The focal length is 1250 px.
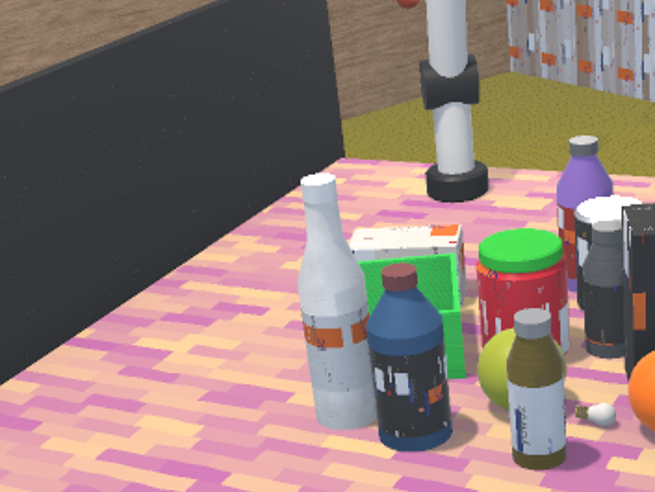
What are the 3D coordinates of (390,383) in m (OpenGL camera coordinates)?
(0.054, -0.117, -1.066)

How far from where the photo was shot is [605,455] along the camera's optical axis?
1042 millimetres

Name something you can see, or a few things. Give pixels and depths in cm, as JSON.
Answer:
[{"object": "bottle", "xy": [334, 312], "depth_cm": 109.3}]

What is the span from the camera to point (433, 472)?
105.1cm

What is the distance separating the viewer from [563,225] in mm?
1336

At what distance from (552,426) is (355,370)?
7.53 inches

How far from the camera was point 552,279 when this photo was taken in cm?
116.8

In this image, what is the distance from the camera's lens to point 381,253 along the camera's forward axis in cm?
134.1

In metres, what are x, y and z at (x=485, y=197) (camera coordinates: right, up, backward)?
(0.210, 0.064, -1.663)

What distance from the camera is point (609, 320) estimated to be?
46.71 inches

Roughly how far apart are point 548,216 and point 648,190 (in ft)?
0.489

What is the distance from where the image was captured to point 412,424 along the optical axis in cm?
107.5

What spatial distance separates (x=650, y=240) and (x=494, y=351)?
0.167 m

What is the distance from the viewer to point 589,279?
1184mm

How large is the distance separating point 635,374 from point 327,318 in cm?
27.0
